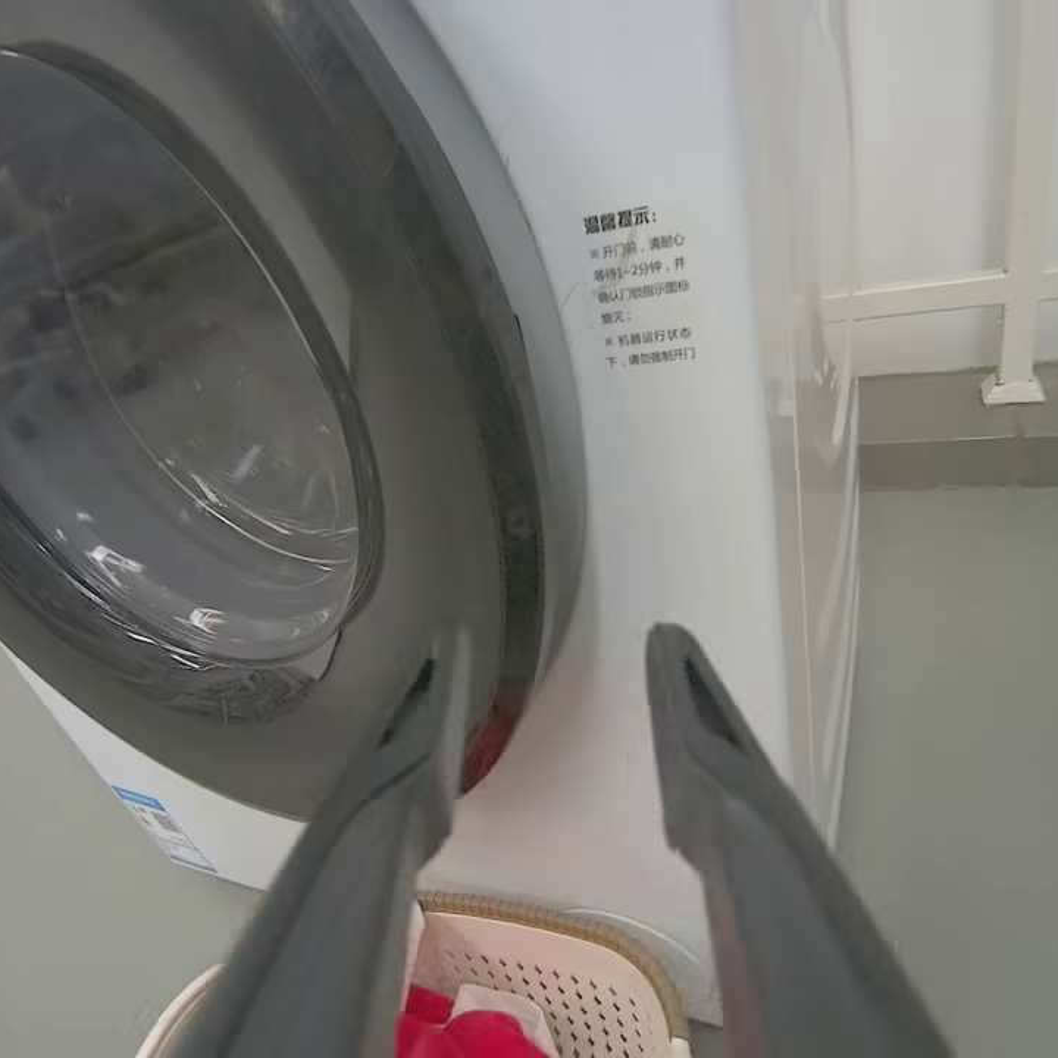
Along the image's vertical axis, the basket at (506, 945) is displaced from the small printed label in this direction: down.
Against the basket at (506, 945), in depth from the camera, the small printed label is closer.
